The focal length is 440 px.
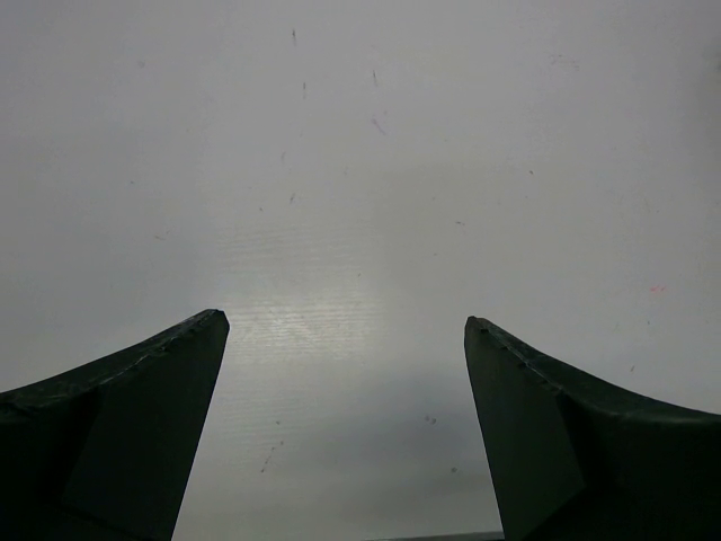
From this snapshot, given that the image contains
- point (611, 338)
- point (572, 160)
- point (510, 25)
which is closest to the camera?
point (611, 338)

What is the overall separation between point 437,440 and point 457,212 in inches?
7.21

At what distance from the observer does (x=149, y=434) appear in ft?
0.32

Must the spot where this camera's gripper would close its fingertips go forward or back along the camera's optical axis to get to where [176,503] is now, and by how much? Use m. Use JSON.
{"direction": "back", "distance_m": 0.035}

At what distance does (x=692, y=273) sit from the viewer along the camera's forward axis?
14.12 inches

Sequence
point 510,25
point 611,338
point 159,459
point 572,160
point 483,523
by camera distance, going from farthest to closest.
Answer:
point 510,25
point 572,160
point 611,338
point 483,523
point 159,459

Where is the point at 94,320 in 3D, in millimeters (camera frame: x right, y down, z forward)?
(-217, 38, 358)

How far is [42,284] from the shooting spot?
1.193ft

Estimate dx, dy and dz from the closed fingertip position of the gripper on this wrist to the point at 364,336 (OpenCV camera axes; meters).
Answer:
(0.009, 0.033, 0.204)

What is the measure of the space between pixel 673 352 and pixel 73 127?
21.29 inches

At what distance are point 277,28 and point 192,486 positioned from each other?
39.8 cm

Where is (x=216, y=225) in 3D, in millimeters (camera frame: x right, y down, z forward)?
(-121, -41, 371)

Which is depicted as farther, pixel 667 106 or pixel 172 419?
pixel 667 106

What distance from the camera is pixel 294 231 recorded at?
36.9 cm

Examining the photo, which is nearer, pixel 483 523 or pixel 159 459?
pixel 159 459

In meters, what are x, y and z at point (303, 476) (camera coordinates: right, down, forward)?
(-0.043, 0.153, 0.334)

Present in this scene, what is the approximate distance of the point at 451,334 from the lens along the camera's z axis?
13.88 inches

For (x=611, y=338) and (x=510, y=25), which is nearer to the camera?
(x=611, y=338)

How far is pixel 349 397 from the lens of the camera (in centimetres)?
34.4

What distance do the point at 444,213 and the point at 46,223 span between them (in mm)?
338

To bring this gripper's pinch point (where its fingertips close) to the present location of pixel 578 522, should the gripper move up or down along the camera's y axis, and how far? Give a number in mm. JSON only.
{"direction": "down", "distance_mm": 26}

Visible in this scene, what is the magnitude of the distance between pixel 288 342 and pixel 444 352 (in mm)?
124

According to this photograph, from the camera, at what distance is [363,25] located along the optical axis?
1.330 feet

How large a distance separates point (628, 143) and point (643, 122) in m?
0.03

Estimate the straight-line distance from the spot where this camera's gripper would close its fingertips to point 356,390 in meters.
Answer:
0.21

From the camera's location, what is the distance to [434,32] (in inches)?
15.88

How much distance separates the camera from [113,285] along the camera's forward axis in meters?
0.36
